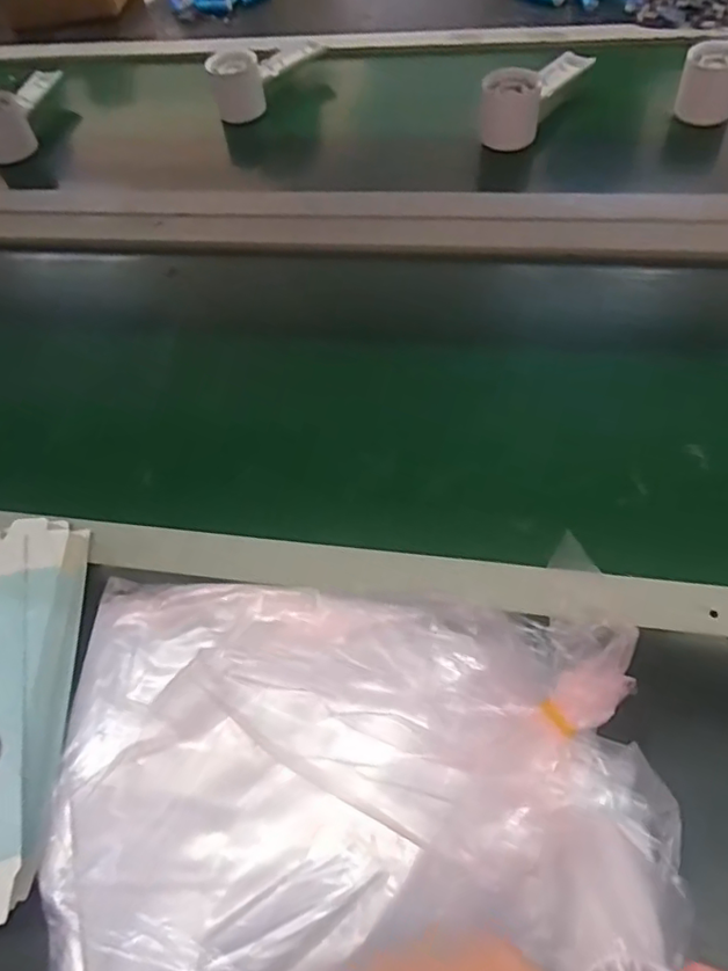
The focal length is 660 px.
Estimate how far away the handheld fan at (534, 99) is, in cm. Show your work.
Opposite edges: (568, 51), (490, 149)
True size ≈ 13.1 cm
Size in pixels = sqrt((568 - 490)^2 + (149 - 51)^2) = 125 px
Distance from the camera = focal length * true size / size in pixels = 660 * 13.1 / 125 = 69.2 cm
